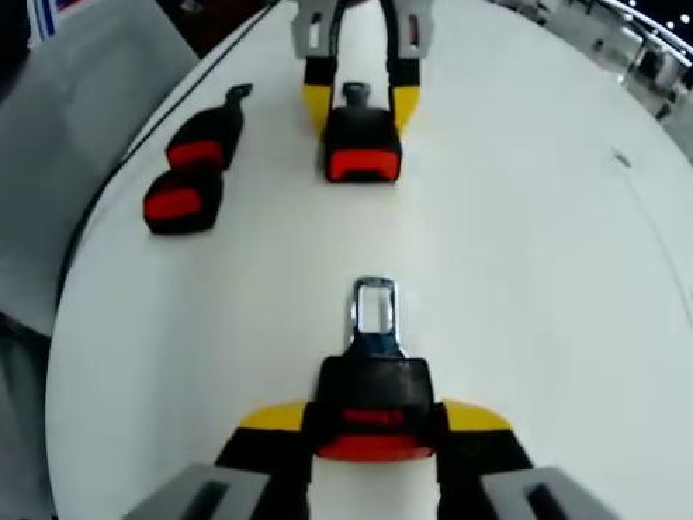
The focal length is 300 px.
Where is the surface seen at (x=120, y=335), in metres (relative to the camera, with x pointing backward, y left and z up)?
(-0.143, 0.144, -0.045)

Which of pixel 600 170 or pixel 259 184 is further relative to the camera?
pixel 600 170

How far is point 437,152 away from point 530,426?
0.209 meters

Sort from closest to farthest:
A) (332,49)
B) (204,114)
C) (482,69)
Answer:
1. (332,49)
2. (204,114)
3. (482,69)

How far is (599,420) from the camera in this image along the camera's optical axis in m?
0.117

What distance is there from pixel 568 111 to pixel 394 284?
0.414m

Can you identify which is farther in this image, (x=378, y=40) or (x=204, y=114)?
(x=378, y=40)

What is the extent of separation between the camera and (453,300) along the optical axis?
0.525 feet

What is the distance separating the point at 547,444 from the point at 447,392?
0.074m

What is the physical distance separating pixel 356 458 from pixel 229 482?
0.213 ft

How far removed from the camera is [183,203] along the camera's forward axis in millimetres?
161

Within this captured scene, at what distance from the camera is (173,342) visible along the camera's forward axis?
5.67 inches

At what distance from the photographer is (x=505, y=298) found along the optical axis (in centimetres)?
16.1

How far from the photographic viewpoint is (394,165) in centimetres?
18.7

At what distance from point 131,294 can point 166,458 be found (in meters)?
0.105

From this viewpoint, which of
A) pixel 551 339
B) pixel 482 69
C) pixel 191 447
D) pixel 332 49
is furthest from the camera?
pixel 482 69

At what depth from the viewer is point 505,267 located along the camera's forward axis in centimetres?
17.1

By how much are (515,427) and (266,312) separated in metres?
0.150

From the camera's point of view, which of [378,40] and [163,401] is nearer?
[163,401]

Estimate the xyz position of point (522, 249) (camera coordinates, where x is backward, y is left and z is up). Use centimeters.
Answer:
(-17.9, -12.0, 0.9)

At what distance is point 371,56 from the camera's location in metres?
0.331

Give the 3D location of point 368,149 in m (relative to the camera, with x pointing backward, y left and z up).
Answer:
(-0.179, -0.014, 0.070)

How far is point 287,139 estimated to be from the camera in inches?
8.96
